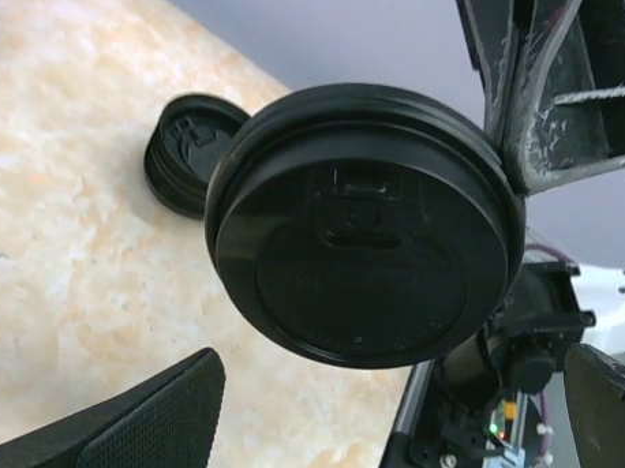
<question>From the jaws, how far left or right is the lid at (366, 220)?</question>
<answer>That's 6 millimeters left.</answer>
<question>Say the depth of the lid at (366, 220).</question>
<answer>Roughly 143 millimeters.</answer>
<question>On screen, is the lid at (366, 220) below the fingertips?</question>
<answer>No.</answer>
